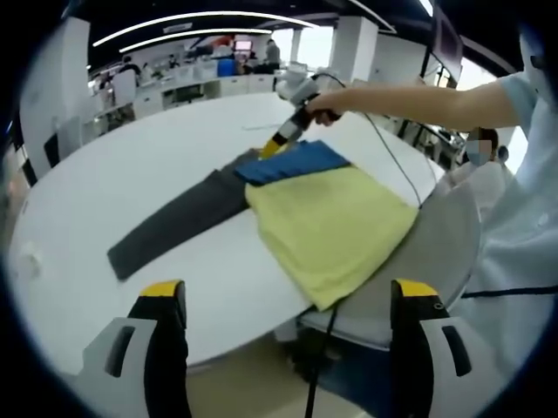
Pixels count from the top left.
viewer distance to the dark grey template seen at x=174, y=222 = 31.1 cm
the yellow shirt seen at x=327, y=218 camera depth = 36.0 cm
Distance (the dark grey template seen at x=174, y=222, the point at x=343, y=60) = 484.5 cm
depth reading for the point at x=216, y=345 = 17.9 cm
d(the blue sleeve seen at x=292, y=161, the yellow shirt seen at x=327, y=218) = 20.4 cm
straight-line distance the grey chair seen at x=432, y=252 to the point at x=266, y=112 = 84.6 cm
